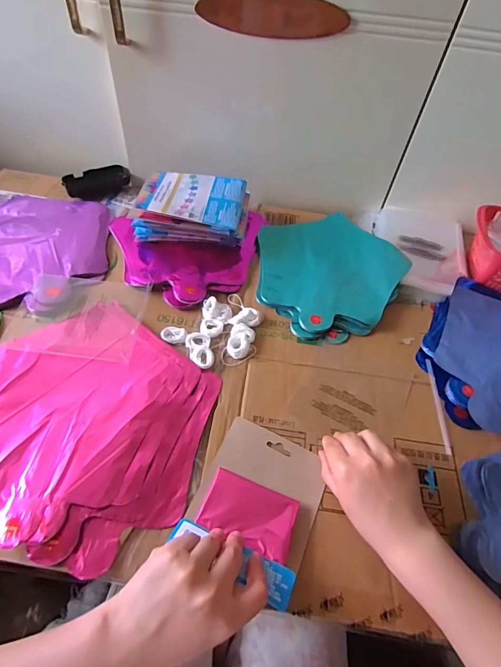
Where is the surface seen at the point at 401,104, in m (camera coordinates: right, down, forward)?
(0.249, -0.378, 0.614)

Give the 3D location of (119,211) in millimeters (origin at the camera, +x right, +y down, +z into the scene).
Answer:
(-227, -212, 651)

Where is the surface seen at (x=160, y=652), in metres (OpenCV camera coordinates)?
(-0.062, 0.218, 0.279)

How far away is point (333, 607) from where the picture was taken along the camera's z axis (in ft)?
1.170

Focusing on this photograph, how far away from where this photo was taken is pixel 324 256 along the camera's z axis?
597 mm

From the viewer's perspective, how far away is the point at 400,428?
1.486 feet

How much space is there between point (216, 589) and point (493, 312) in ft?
1.657

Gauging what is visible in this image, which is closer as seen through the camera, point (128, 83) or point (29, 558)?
point (29, 558)

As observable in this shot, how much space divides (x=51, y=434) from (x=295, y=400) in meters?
0.266

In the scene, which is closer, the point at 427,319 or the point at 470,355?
the point at 470,355

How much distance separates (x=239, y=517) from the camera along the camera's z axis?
382 millimetres

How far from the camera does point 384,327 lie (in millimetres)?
540

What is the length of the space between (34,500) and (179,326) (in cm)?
24.5

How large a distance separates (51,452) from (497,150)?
0.722 meters

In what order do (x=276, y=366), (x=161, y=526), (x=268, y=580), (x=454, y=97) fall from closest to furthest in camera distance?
(x=268, y=580) → (x=161, y=526) → (x=276, y=366) → (x=454, y=97)

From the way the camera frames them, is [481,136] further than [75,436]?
Yes

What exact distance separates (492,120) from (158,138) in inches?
20.85

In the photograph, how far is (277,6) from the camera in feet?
1.552

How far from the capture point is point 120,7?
1.560 feet

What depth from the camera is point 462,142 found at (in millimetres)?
576

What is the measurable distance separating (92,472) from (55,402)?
97mm

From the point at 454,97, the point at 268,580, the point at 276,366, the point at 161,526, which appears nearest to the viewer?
the point at 268,580

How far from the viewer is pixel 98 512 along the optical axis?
0.372 m
